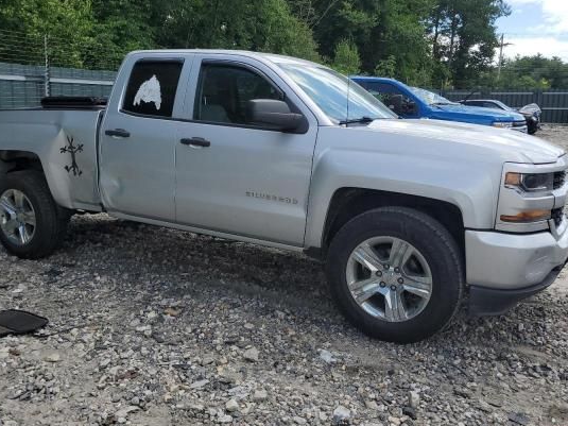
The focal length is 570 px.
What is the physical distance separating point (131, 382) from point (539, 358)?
259 centimetres

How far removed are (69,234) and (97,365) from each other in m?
3.15

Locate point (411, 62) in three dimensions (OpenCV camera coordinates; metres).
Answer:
(9.05, -10.71, 40.16)

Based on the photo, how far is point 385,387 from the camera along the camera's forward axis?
131 inches

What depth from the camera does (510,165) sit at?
11.2ft

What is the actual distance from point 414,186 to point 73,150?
305 centimetres

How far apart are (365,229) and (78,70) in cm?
1021

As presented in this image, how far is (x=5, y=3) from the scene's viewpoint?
15.3 m

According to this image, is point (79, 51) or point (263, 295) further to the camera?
point (79, 51)

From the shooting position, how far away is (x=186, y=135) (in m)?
4.45

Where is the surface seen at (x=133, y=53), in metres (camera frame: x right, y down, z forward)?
(-1.33, -1.41, 4.97)

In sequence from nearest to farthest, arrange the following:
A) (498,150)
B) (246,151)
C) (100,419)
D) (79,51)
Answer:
(100,419) < (498,150) < (246,151) < (79,51)

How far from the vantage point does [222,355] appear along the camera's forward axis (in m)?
3.65

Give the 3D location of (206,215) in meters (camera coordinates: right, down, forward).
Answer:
(-0.60, 0.02, 4.42)

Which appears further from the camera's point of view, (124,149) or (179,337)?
(124,149)

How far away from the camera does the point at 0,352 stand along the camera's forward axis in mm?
3614

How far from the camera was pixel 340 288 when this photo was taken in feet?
12.8

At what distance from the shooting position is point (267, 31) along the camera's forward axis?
2542cm

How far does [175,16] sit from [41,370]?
19.8m

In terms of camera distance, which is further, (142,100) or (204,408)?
(142,100)

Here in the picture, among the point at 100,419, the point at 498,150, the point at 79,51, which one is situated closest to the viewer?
the point at 100,419

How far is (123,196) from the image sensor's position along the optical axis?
480 centimetres

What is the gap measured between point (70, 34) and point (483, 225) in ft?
50.3
